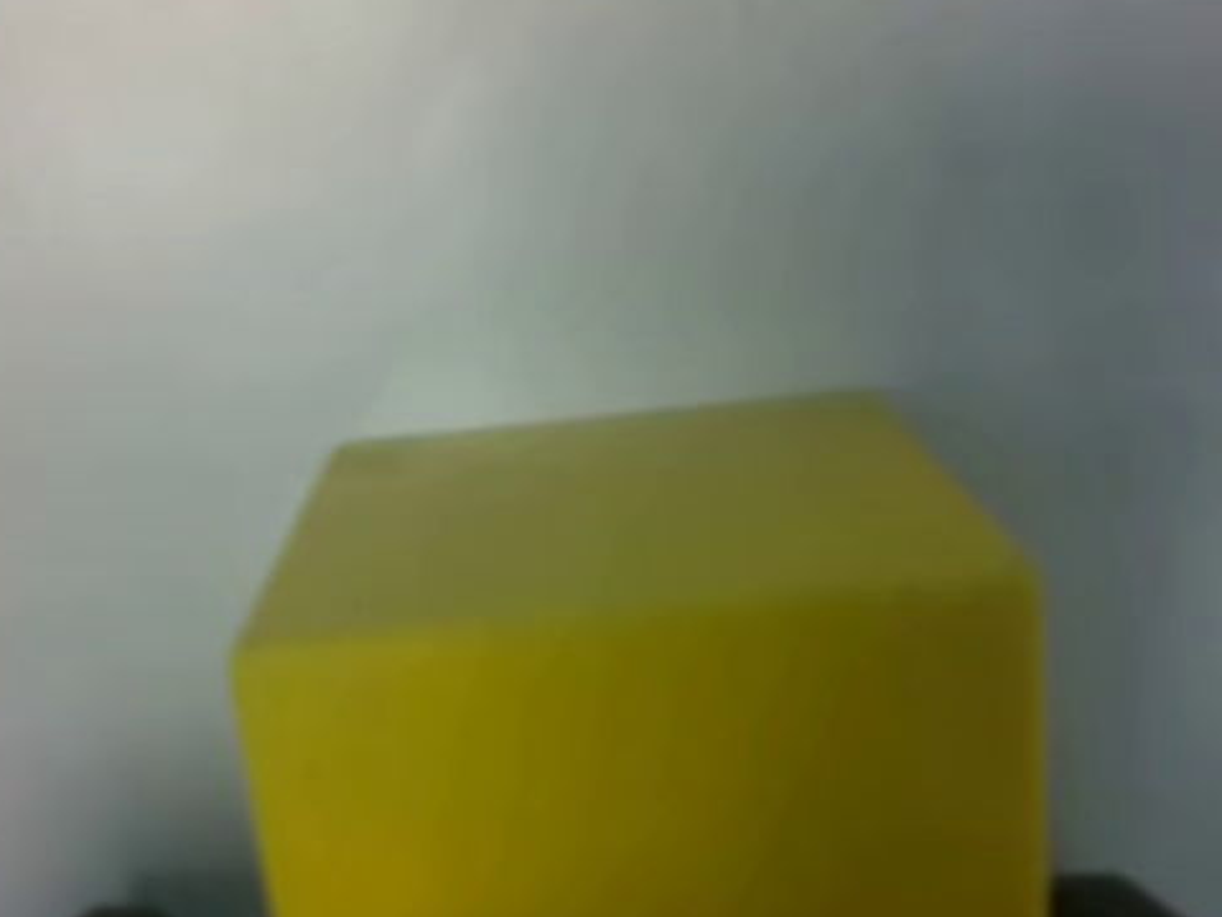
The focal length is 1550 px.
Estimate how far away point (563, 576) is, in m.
0.087
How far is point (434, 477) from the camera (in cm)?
10.4
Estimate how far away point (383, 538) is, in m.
0.095
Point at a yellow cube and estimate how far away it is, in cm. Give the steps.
Position in the image: (640, 717)
Edges: (256, 798), (1041, 789)
Span in pixels = sqrt((1041 - 256)^2 + (798 - 789)^2) = 785 px
Actual span ≈ 4.3 cm
Distance from the camera = focal length * actual span / span in pixels = 1550 * 4.3 / 785 = 8.5 cm
